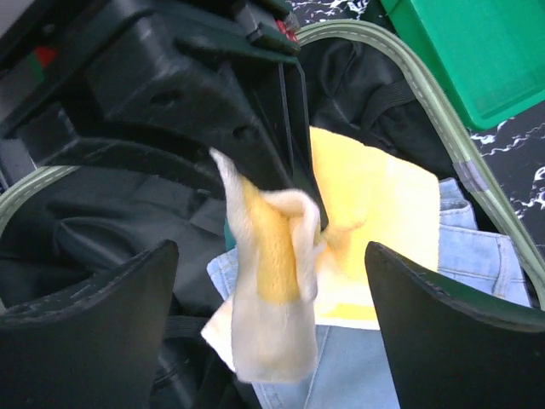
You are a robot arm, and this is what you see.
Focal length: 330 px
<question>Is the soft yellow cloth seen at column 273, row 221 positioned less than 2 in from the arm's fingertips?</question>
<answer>yep</answer>
